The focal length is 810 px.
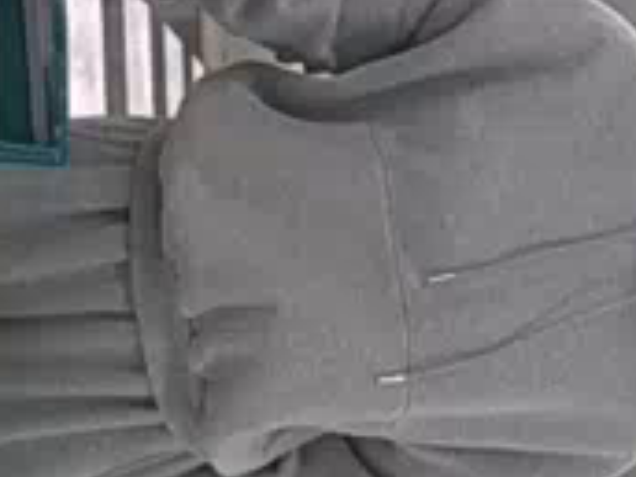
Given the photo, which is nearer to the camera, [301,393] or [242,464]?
[301,393]

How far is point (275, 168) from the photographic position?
66.2cm

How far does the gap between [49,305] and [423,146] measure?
0.349 metres

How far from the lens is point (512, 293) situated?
0.670 metres

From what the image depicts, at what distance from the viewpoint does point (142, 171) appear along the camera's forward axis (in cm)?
69.1

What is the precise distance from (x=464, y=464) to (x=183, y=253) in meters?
0.324

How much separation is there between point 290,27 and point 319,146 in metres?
0.110

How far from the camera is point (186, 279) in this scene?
65.6 cm

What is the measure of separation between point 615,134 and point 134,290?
41.9cm

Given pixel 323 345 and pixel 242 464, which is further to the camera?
pixel 242 464

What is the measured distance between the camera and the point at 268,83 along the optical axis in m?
0.695

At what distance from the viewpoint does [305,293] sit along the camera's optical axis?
0.648 meters

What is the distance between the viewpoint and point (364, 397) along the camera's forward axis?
0.650 metres

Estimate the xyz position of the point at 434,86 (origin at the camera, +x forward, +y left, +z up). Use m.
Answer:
(0.678, -0.093, 0.123)

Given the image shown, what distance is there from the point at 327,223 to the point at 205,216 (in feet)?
0.327

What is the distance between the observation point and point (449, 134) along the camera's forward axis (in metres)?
0.661

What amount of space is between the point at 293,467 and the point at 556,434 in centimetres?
25.7

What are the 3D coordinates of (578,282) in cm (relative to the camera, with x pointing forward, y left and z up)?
(68.5, -21.2, -3.8)

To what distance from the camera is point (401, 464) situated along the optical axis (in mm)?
770

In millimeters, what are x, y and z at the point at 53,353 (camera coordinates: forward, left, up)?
(690, 236, -102)
